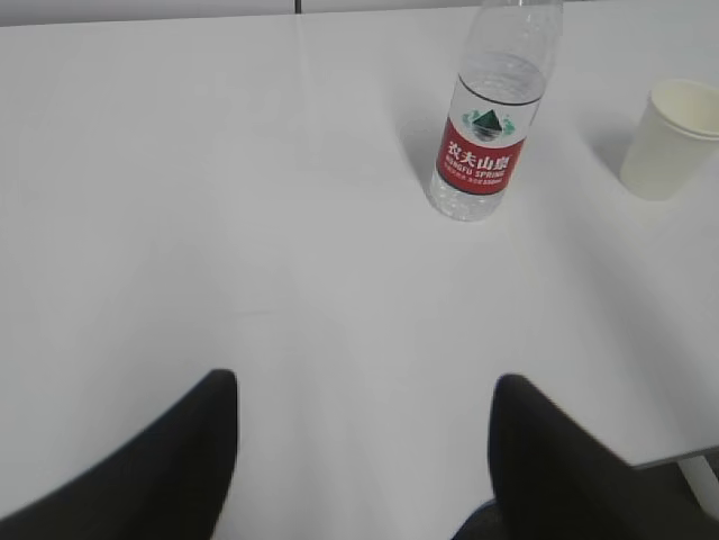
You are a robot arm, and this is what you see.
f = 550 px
Question: Need depth of the surface at (426,37) from the camera.
(A) 654 mm (B) 2355 mm (C) 1241 mm (D) 344 mm
Answer: A

Question: I need to know if the surface at (543,146) is closer than 700 mm to the camera.
(A) Yes (B) No
Answer: A

Question: Check which of the surface at (145,88) and the surface at (442,383) is farther from the camera.
(A) the surface at (442,383) (B) the surface at (145,88)
Answer: B

